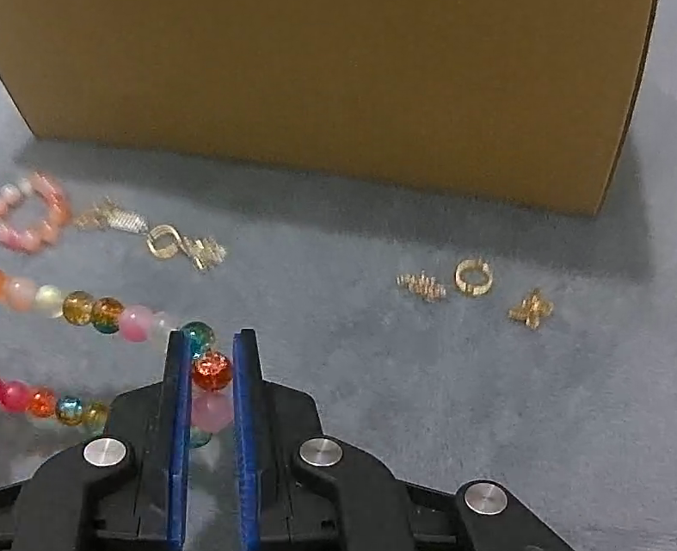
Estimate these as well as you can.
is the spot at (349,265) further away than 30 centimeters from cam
no
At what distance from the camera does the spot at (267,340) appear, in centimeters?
16.7
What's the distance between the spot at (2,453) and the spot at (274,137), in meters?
0.154
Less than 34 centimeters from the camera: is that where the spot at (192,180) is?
yes
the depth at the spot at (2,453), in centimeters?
14.6
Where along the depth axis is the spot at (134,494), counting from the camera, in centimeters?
6.8
